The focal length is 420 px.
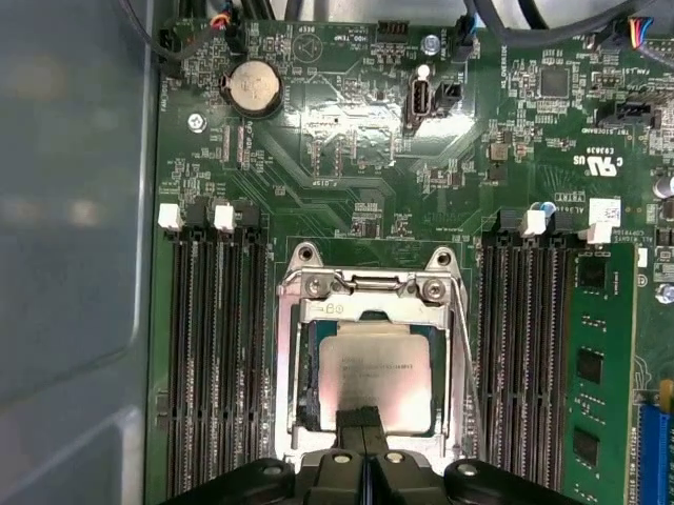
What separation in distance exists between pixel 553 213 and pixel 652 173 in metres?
0.06

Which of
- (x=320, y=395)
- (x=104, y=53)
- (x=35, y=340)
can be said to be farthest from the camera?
(x=320, y=395)

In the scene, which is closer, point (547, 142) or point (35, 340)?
point (35, 340)

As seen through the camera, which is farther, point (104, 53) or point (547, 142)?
point (547, 142)

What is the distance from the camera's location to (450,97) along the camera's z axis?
16.4cm

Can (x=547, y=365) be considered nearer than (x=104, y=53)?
No

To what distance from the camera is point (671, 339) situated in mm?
170

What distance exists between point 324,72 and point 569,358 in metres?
0.15

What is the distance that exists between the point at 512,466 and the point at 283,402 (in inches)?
3.76

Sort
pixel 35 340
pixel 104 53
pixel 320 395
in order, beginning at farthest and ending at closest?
pixel 320 395, pixel 104 53, pixel 35 340

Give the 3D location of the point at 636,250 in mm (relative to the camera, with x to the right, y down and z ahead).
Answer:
(100, -2, 137)

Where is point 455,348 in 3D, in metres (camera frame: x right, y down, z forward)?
(0.048, 0.037, 0.166)

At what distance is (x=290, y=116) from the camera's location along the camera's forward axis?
171mm

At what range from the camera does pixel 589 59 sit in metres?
0.17

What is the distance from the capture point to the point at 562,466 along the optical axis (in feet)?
0.53

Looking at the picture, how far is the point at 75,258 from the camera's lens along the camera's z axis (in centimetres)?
12.4

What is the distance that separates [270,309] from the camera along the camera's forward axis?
0.551 feet

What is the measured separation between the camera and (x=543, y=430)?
166 millimetres

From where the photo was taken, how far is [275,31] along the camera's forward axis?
0.562 ft

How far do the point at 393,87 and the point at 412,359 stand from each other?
0.11 metres

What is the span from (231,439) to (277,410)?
0.02 metres

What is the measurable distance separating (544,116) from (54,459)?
0.689ft

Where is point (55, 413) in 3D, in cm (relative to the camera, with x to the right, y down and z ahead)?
(-7.9, 4.5, 11.7)
